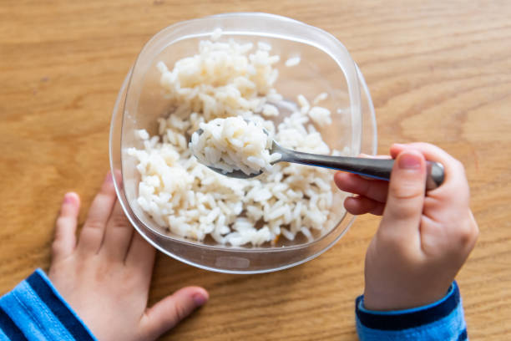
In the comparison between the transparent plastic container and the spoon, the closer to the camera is the spoon.
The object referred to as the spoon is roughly 5 inches long.
